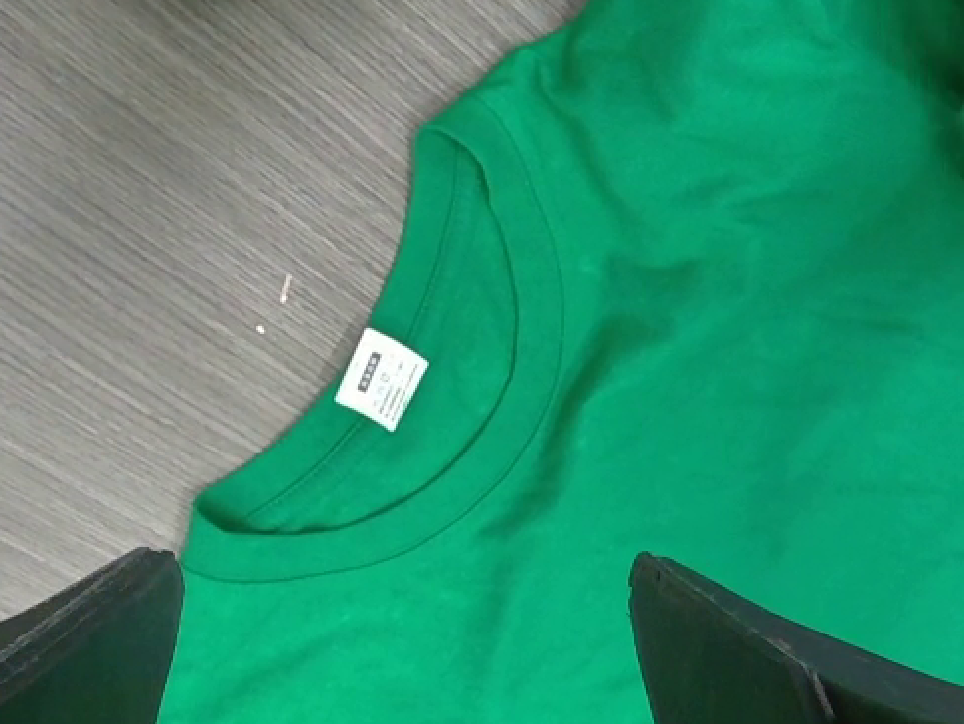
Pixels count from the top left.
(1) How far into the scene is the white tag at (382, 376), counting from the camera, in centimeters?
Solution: 29.3 centimeters
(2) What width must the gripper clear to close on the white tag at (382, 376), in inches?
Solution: 1.0 inches
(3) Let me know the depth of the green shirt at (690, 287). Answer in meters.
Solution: 0.312 meters
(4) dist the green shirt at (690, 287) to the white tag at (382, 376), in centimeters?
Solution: 13.0 centimeters
